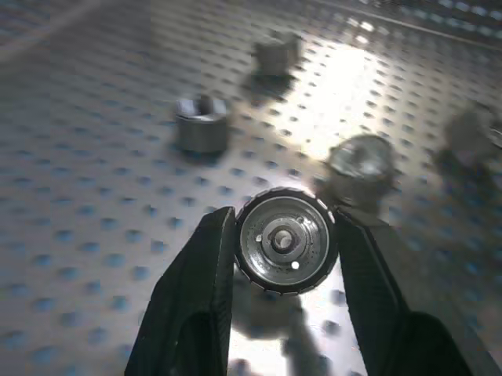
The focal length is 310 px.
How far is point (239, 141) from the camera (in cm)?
19.6
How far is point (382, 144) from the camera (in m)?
0.184
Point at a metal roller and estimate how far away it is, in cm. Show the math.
Position in the image: (286, 254)
Edges: (287, 189), (287, 293)
Apparent size = 293 - 189 = 104 px
True size ≈ 3.7 cm
Depth = focal length × true size / apparent size = 310 × 3.7 / 104 = 11.0 cm
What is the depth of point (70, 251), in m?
0.147
